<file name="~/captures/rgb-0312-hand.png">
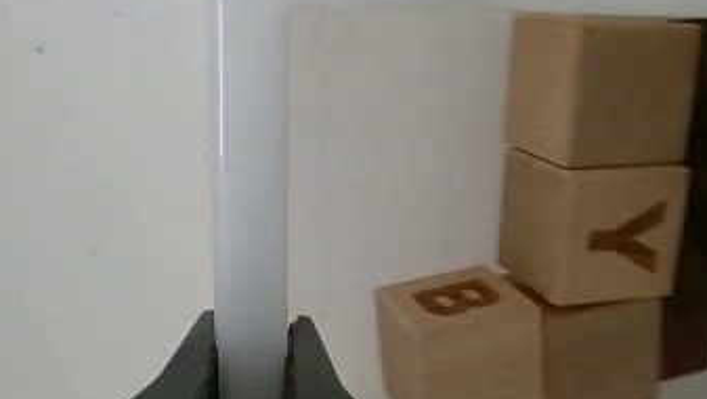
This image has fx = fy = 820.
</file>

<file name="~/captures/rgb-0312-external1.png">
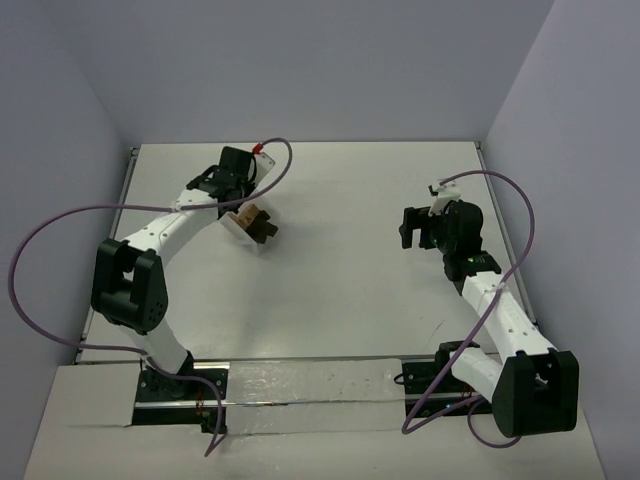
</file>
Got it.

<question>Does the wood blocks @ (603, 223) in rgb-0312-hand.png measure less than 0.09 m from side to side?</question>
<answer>yes</answer>
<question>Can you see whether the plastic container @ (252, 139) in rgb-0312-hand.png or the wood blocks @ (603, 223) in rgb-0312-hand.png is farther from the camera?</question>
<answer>It would be the wood blocks.</answer>
